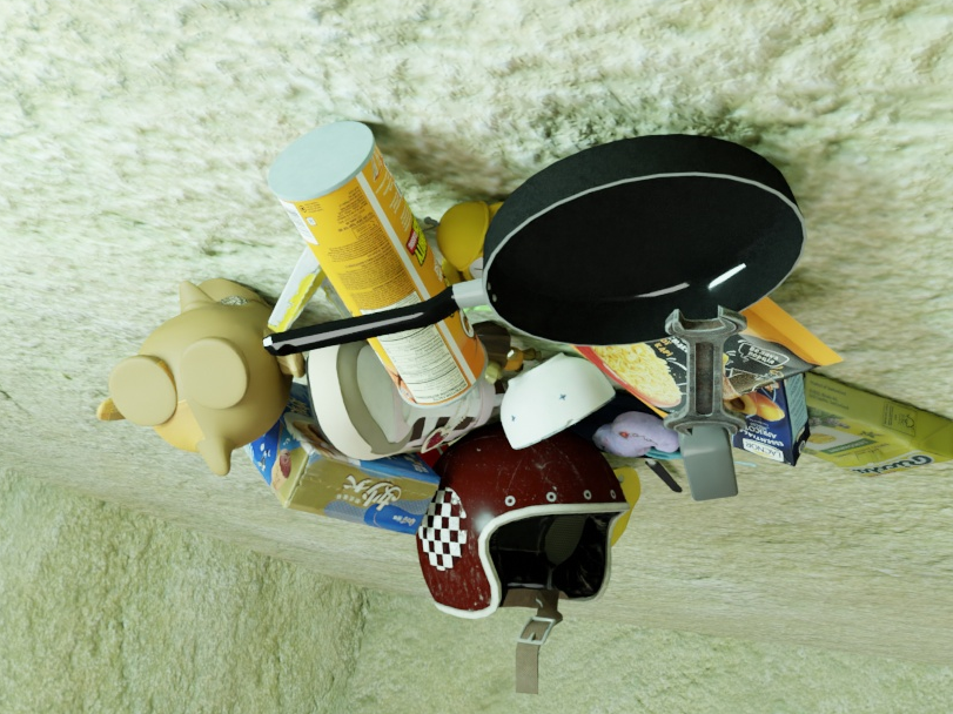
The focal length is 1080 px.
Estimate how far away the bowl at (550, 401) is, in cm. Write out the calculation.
Opposite edges: (503, 429), (605, 375)
Real span parallel to the image plane ~ 11.1 cm
Apparent span = sqrt((605 - 503)**2 + (429 - 375)**2) = 115 px
Distance from the camera = focal length * real span / apparent span = 1080 * 11.1 / 115 = 104.2 cm
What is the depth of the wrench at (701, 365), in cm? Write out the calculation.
Opposite edges: (732, 310), (729, 436)
Real span parallel to the image plane ~ 9.6 cm
Apparent span = sqrt((732 - 729)**2 + (436 - 310)**2) = 126 px
Distance from the camera = focal length * real span / apparent span = 1080 * 9.6 / 126 = 82.3 cm
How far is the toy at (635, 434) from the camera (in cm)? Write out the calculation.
Opposite edges: (592, 436), (679, 436)
Real span parallel to the image plane ~ 9.1 cm
Apparent span = 679 - 592 = 87 px
Distance from the camera = focal length * real span / apparent span = 1080 * 9.1 / 87 = 113.0 cm
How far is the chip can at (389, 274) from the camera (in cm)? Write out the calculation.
Opposite edges: (308, 133), (445, 402)
Real span parallel to the image plane ~ 21.5 cm
Apparent span = sqrt((445 - 308)**2 + (402 - 133)**2) = 302 px
Distance from the camera = focal length * real span / apparent span = 1080 * 21.5 / 302 = 76.9 cm
